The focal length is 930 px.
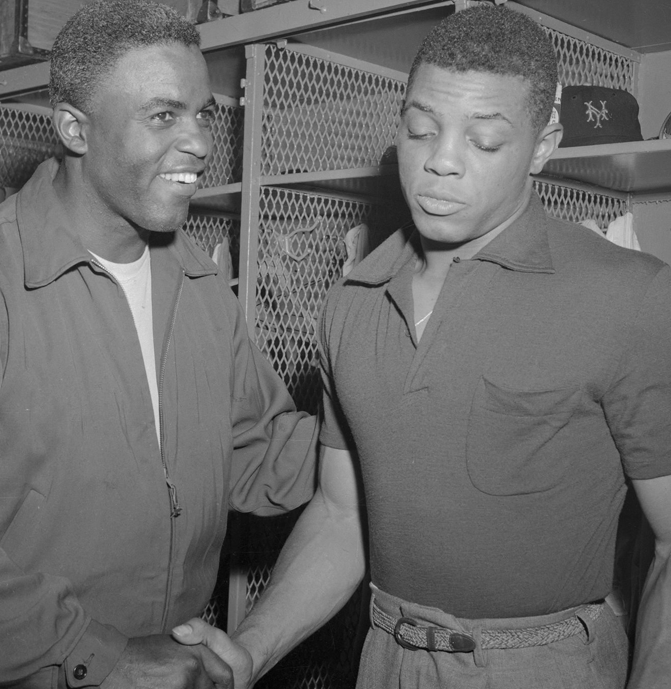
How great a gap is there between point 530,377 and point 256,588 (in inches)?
70.9

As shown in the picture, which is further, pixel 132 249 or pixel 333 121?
pixel 333 121

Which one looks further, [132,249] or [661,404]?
[132,249]

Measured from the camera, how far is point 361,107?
10.3 feet

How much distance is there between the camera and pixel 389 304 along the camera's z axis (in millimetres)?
1781

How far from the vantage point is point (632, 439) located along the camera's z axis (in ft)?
4.91

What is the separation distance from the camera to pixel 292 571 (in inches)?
76.7

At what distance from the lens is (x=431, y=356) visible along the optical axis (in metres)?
1.63

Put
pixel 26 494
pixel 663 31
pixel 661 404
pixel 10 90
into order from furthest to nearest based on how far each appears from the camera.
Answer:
pixel 10 90, pixel 663 31, pixel 26 494, pixel 661 404

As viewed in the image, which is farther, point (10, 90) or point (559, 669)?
point (10, 90)

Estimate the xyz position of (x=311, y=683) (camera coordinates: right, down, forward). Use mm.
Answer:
(-81, 1167, 3227)

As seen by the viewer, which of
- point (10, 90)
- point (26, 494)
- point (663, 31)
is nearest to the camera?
point (26, 494)

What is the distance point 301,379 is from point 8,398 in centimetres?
145

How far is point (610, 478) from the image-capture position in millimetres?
1572

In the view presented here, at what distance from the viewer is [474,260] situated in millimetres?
1669

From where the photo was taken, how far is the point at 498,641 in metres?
1.59

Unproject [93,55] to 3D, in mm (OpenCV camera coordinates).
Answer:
(-512, -611, 1952)

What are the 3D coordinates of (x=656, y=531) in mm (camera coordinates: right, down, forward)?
(523, 305, 1531)

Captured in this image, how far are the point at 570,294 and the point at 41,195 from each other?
1.12 meters

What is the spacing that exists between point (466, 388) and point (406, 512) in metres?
0.25

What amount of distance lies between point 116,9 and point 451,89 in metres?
0.83

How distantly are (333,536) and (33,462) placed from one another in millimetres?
633

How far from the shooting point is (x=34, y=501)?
181 cm
